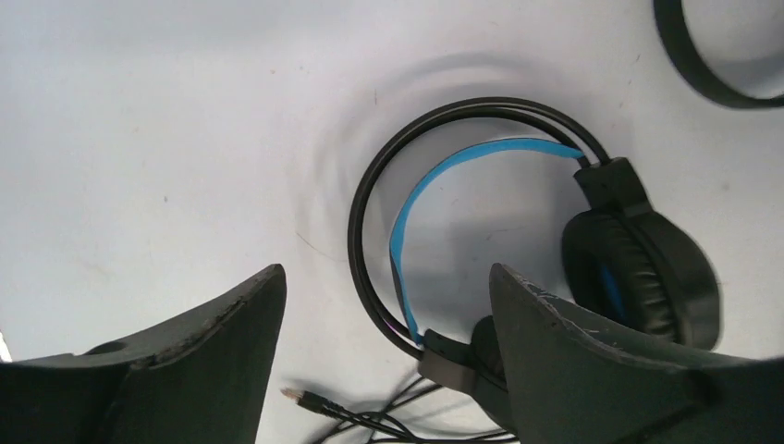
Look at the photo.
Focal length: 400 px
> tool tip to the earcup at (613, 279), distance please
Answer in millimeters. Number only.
154
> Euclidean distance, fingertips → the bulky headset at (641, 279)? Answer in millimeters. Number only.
151
